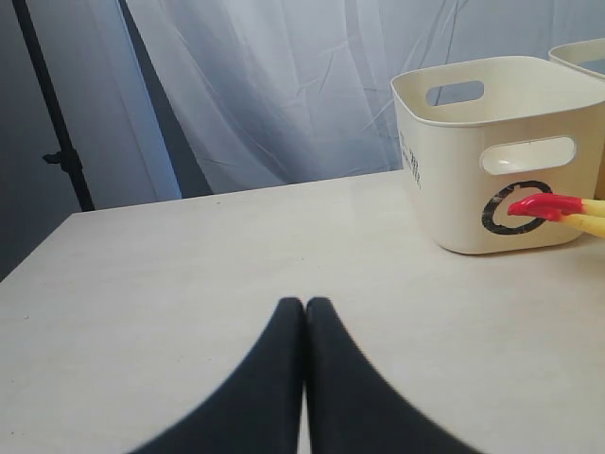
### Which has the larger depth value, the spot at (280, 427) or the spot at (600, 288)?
spot at (600, 288)

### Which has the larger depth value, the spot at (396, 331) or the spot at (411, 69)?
spot at (411, 69)

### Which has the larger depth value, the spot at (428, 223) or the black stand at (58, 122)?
black stand at (58, 122)

